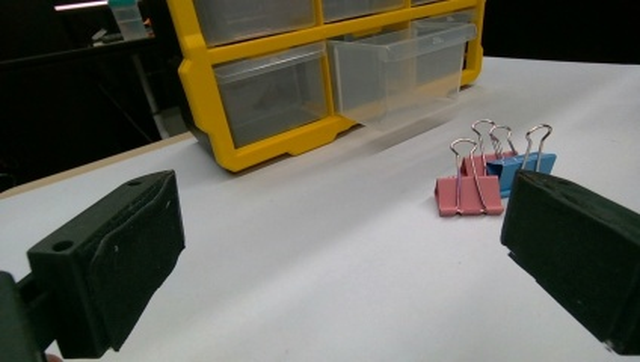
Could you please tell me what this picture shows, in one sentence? A black two-fingered gripper is held over a white tabletop with pink and blue binder clips on it, beside a yellow organiser with clear plastic drawers, one of which is pulled open.
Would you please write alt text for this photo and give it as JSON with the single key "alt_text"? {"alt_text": "Open black gripper above a white table with pink and blue binder clips and a yellow organiser with clear drawers"}
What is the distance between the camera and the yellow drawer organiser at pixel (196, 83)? 0.273 m
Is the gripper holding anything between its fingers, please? No, the gripper's fingers are open and empty.
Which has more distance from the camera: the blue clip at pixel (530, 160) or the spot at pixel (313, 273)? the blue clip at pixel (530, 160)
